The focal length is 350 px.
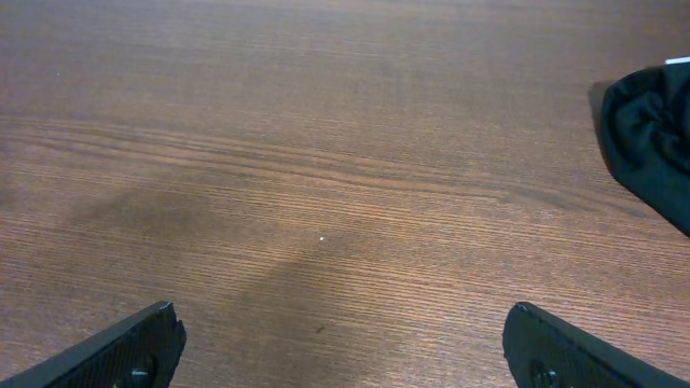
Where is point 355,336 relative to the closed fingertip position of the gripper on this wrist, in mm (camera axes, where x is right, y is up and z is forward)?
(8, -47, 104)

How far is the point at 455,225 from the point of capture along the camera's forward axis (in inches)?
9.62

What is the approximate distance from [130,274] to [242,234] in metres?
0.072

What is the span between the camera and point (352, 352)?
19.3 cm

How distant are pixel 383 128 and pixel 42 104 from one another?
31.4cm

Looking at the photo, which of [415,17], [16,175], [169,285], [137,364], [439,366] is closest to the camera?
[137,364]

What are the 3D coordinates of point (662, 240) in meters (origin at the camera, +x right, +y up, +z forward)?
(0.221, -0.033, 0.238)

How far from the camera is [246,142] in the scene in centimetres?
29.2

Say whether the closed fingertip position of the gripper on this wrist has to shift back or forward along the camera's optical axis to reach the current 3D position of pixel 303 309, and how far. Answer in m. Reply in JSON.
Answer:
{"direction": "forward", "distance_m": 0.113}

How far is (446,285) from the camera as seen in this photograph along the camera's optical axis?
0.218m

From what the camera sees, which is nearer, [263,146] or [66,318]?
[66,318]

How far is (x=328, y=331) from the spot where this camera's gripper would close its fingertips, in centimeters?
11.4

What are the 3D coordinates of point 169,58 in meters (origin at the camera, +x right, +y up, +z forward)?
(-0.182, 0.142, 0.367)

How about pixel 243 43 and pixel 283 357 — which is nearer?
pixel 283 357

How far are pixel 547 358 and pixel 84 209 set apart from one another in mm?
289

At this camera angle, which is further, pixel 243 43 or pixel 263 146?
pixel 243 43

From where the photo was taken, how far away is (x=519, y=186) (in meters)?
0.266

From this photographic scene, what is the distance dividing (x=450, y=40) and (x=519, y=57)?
0.250 ft

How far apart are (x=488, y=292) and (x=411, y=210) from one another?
0.241 ft

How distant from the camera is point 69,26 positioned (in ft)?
1.336

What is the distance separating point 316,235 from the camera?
0.238 m

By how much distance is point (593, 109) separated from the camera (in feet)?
1.062

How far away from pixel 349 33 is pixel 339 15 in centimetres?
4.6

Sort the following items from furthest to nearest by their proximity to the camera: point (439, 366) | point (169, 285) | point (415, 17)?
point (415, 17) > point (169, 285) > point (439, 366)

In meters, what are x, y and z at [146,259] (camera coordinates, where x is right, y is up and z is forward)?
(-0.128, -0.043, 0.226)

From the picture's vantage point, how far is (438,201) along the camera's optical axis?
0.257 m

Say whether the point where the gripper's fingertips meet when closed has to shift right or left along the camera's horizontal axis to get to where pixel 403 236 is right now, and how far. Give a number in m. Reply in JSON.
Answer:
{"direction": "right", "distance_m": 0.042}
